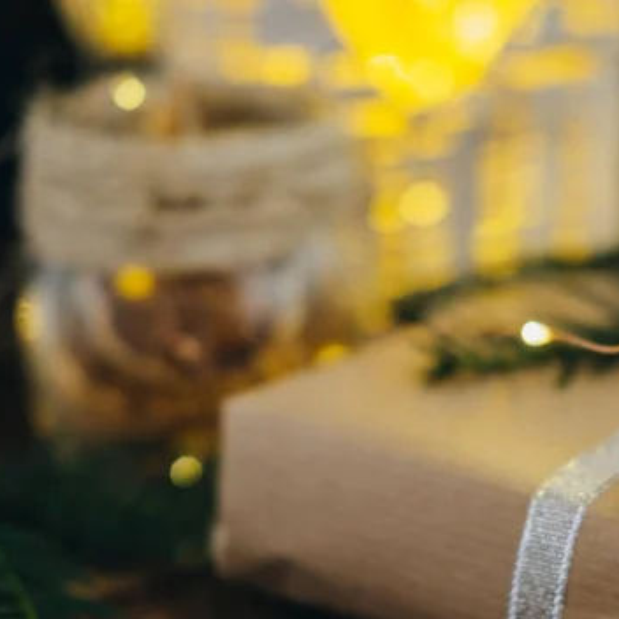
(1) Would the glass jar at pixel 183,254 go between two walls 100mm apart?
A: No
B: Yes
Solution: B
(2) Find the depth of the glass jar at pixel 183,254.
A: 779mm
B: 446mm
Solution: B
